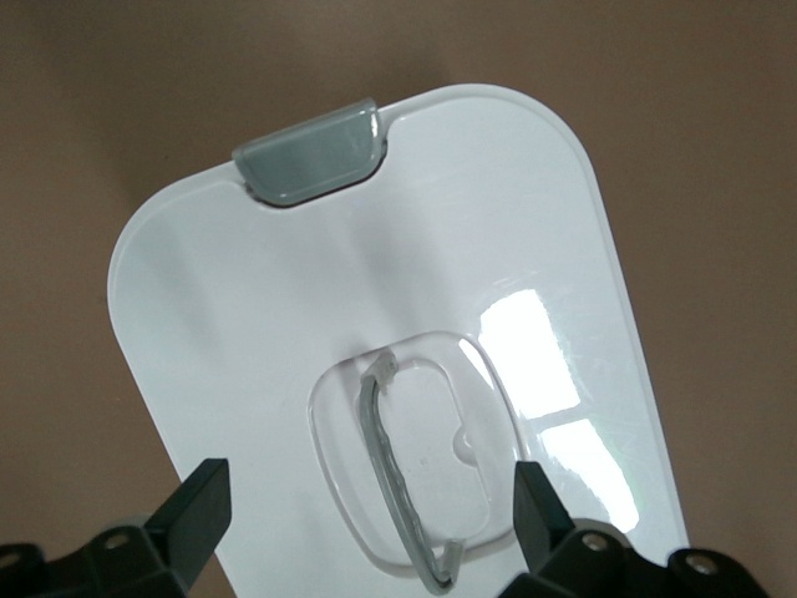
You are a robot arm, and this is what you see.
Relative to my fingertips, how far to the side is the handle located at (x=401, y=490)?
Right: 10mm.
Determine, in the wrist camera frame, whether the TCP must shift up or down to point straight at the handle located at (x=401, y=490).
Down.
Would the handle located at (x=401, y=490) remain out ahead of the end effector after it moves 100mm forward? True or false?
False.
